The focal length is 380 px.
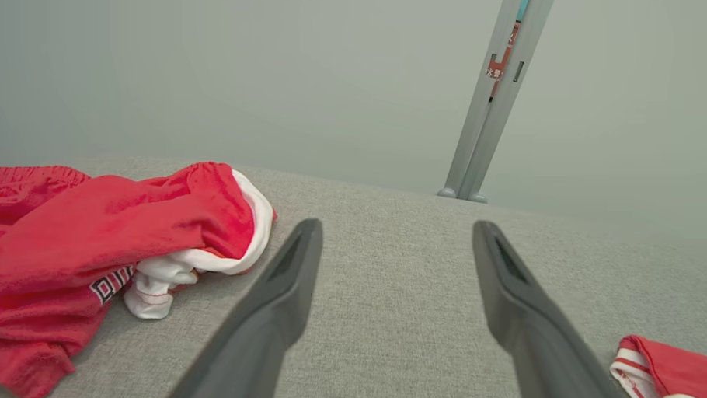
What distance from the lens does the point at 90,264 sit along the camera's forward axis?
0.614 feet

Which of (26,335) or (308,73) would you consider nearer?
(26,335)

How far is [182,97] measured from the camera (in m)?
0.679

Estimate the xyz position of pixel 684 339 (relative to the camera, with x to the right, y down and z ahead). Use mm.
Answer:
(262, 111, 268)

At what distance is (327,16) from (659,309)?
57.8cm

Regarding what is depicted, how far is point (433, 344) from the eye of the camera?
0.232 m

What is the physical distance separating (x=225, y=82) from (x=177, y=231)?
19.80 inches

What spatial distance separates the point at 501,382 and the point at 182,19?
0.665 m

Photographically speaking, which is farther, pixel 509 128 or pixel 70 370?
pixel 509 128

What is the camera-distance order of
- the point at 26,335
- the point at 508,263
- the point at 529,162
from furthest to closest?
the point at 529,162 → the point at 26,335 → the point at 508,263

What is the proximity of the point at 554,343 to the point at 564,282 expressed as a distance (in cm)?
28.7

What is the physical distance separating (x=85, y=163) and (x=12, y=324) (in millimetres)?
266

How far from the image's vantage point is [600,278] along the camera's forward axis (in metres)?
0.322

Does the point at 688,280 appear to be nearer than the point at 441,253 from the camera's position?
No

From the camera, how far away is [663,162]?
69.7cm

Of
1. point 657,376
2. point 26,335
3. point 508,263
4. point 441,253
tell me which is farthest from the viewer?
point 441,253

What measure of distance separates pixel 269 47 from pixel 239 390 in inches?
25.34

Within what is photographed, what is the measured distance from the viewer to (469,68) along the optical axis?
0.632 m

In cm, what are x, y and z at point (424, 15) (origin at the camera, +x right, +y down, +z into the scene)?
(11.4, -28.9, 59.8)

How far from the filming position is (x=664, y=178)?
71.3cm

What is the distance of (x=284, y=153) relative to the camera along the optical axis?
2.368 ft

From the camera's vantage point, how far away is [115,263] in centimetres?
19.7

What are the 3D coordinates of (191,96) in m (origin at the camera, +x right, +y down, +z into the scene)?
(-0.275, -0.176, 0.677)
